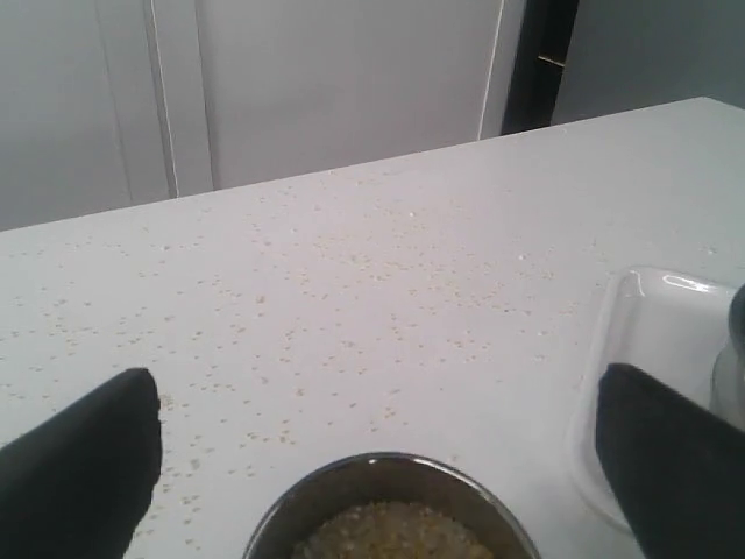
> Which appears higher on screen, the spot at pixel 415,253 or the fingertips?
The spot at pixel 415,253 is higher in the photo.
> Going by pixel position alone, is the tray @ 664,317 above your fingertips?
Yes.
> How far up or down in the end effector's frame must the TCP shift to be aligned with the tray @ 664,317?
Move the gripper 7.8 cm down.
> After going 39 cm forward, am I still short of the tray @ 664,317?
no
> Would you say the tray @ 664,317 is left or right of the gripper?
It's right for the tray @ 664,317.
